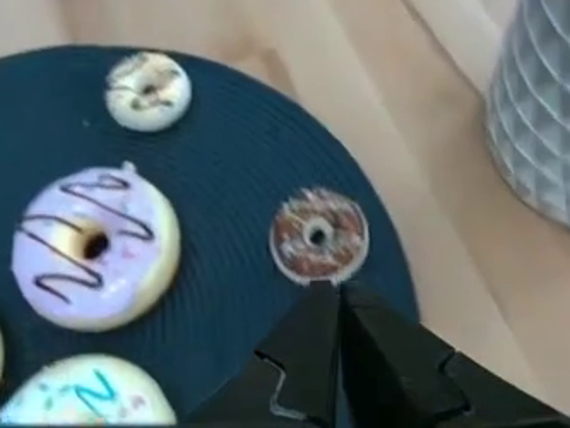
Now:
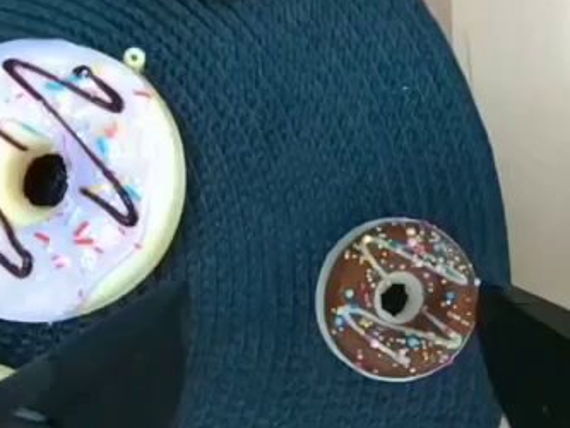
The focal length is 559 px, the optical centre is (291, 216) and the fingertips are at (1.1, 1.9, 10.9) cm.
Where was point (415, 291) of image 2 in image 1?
[326, 227]
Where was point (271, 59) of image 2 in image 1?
[207, 151]
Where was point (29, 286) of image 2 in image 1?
[103, 291]
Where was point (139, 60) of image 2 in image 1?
[131, 166]
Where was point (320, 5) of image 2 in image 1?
[226, 116]
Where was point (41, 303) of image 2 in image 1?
[112, 297]
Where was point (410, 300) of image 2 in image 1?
[325, 235]
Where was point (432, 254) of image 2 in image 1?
[327, 202]
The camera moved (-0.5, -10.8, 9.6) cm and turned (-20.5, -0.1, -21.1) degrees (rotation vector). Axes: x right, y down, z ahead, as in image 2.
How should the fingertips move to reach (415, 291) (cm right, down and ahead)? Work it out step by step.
Same point in image 1: (326, 227)
Lens distortion: small
With the camera's turn undone = (326, 227) rotated by (20.5, 0.1, 21.1) degrees = (360, 37)
Parallax in y = 37 - 291 = -254 px
Pixels from centre = 37 - 216 = -179 px
Depth = (focal length * move down - pixels from centre * move ahead) / parallax = (559 * (-10.8) - (-179) * 9.6) / (-254) = (-6037.2 - (-1718.4)) / (-254) = -4318.8 / (-254) = 17.0 cm
Right of the camera = (x - centre x) * depth / focal length = (415 - 291) * 17.0 / 559 = 3.8 cm
Down from the camera = (y - centre y) * depth / focal length = (291 - 216) * 17.0 / 559 = 2.3 cm
Offset = (right, down, depth) - fingertips = (3.8, 2.3, 17.0) - (1.1, 1.9, 10.9) = (2.7, 0.4, 6.1) cm
Between the fingers? no
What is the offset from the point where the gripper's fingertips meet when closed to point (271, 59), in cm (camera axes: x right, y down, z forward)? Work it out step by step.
Same point in image 1: (207, 151)
Lens distortion: small
With the camera's turn undone = (207, 151) rotated by (20.5, 0.1, 21.1) degrees = (270, -96)
Parallax in y = -96 - 59 = -155 px
Pixels from centre = -96 - 216 = -312 px
Depth = (focal length * move down - pixels from centre * move ahead) / parallax = (559 * (-10.8) - (-312) * 9.6) / (-155) = (-6037.2 - (-2995.2)) / (-155) = -3042 / (-155) = 19.6 cm
Right of the camera = (x - centre x) * depth / focal length = (271 - 291) * 19.6 / 559 = -0.7 cm
Down from the camera = (y - centre y) * depth / focal length = (59 - 216) * 19.6 / 559 = -5.5 cm
Offset = (right, down, depth) - fingertips = (-0.7, -5.5, 19.6) - (1.1, 1.9, 10.9) = (-1.8, -7.4, 8.7) cm
Between the fingers? no
